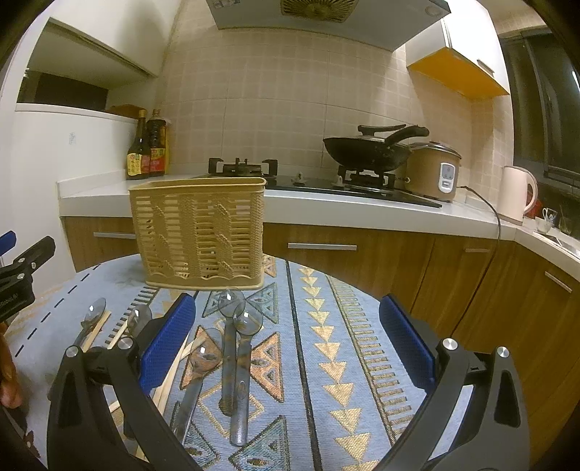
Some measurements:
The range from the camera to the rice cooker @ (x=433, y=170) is 76 cm.
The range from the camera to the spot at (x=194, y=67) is 76 cm.
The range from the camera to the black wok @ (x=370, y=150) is 60 cm.
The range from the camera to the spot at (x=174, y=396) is 13 cm.
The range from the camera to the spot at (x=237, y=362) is 18 cm.
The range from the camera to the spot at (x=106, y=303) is 23 cm.
